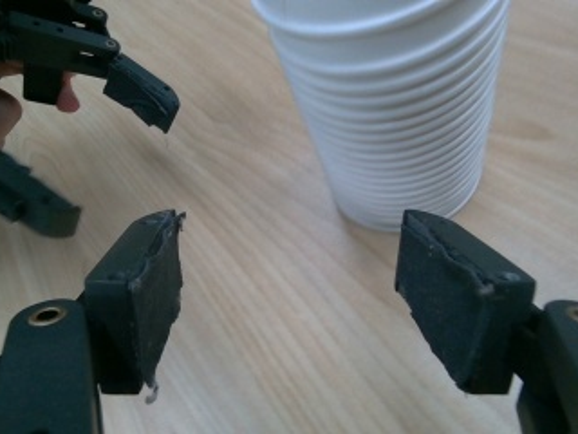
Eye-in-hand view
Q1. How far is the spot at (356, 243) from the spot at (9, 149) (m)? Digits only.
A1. 0.332

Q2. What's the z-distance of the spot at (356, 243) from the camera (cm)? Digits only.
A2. 19.6

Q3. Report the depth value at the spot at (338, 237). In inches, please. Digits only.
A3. 7.9

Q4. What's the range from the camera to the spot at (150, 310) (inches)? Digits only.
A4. 2.9

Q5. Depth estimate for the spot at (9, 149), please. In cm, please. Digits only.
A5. 34.0

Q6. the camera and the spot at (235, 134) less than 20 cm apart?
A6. no

